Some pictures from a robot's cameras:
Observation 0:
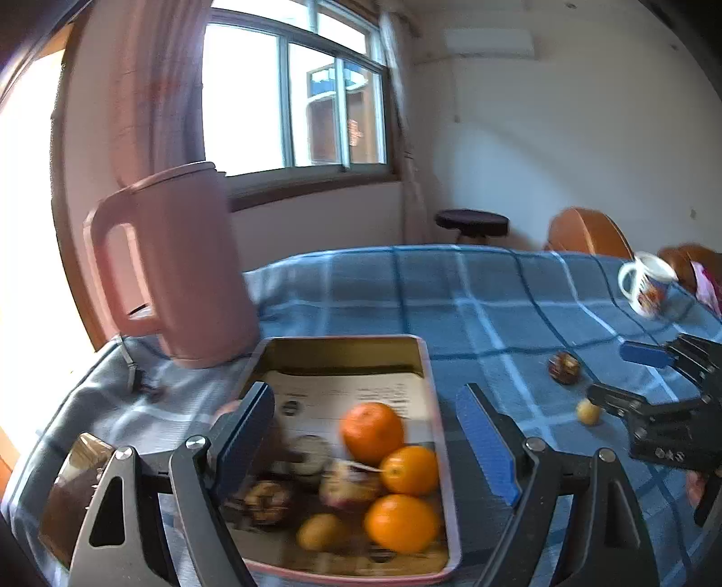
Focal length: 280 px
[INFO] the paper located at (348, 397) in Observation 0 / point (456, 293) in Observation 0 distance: 22.8 cm.
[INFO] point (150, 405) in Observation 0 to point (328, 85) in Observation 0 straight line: 197.9 cm.
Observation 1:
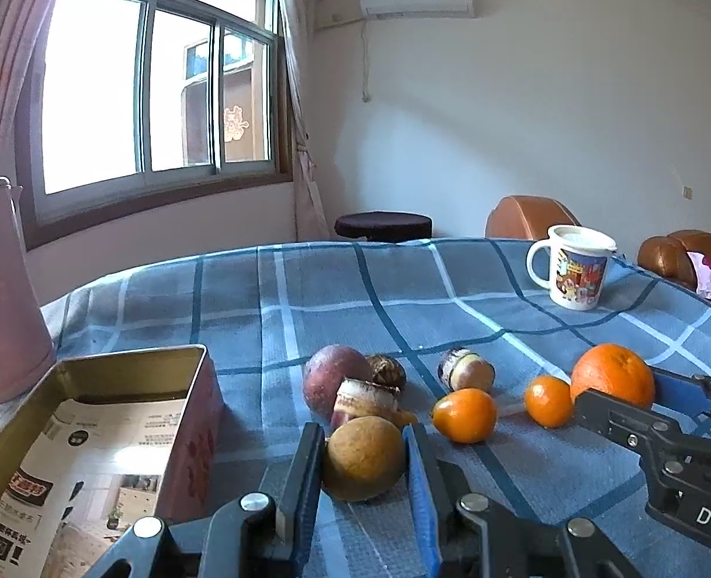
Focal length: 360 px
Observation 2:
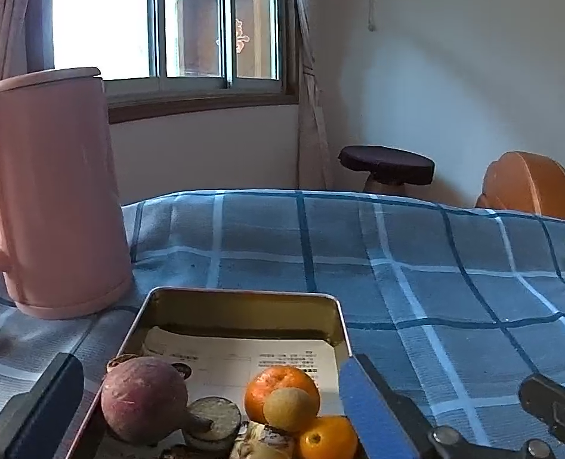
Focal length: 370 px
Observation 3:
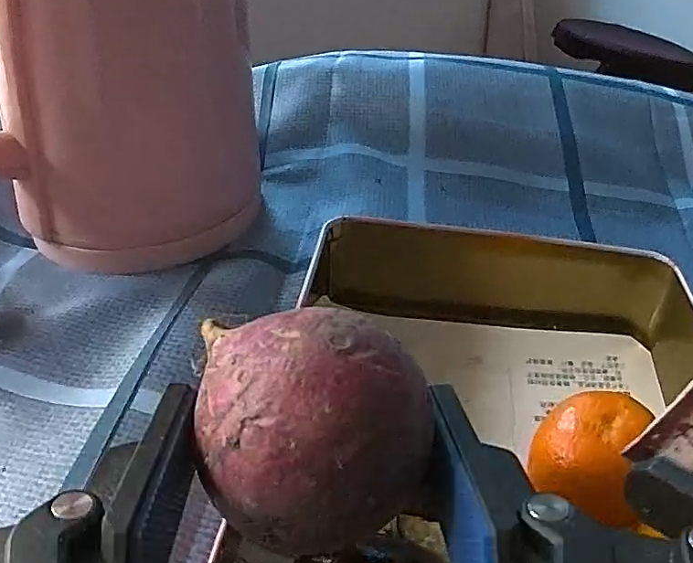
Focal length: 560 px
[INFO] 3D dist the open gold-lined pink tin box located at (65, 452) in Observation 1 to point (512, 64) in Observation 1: 285.5 cm.
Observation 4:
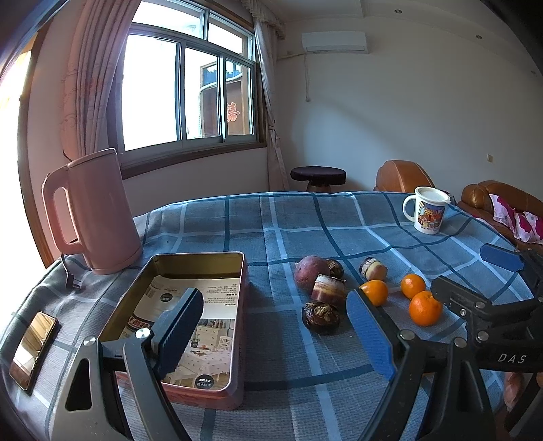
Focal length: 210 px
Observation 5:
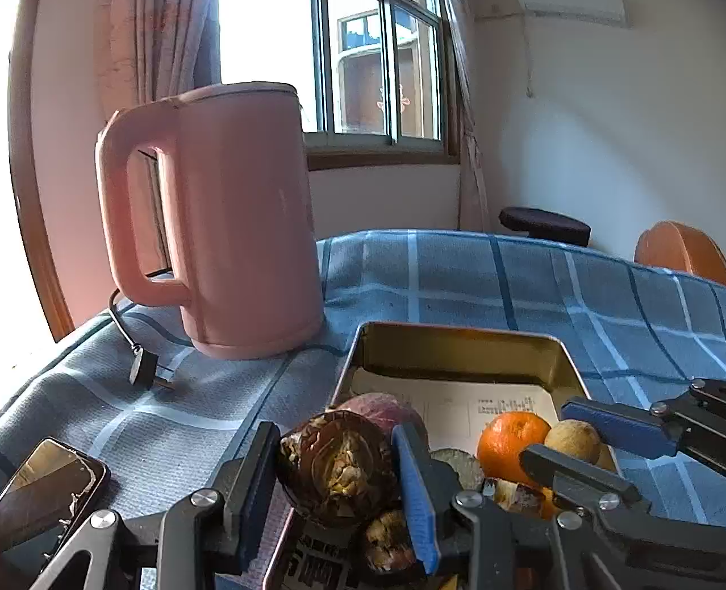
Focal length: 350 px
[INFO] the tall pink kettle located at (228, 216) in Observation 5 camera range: 24.6 cm.
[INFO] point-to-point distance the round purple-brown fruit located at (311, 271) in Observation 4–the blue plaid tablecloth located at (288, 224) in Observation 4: 20.7 cm.
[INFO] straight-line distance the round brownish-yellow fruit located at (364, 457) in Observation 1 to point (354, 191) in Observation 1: 269.9 cm.
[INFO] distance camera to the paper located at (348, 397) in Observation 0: 24.4 cm.
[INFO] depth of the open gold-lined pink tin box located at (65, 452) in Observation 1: 17.8 cm.
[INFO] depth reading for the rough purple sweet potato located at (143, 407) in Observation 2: 15.4 cm.
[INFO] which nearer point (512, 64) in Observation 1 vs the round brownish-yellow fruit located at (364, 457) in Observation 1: The round brownish-yellow fruit located at (364, 457) in Observation 1.
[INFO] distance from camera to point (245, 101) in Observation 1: 202.8 cm.
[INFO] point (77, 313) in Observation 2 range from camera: 29.5 cm.
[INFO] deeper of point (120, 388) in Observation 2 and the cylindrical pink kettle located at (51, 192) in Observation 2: The cylindrical pink kettle located at (51, 192) in Observation 2.
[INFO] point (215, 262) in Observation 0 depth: 27.4 cm.
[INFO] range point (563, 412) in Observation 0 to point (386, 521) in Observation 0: 19.0 cm.
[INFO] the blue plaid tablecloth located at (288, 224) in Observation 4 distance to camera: 44.7 cm.
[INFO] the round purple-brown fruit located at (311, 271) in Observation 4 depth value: 25.1 cm.
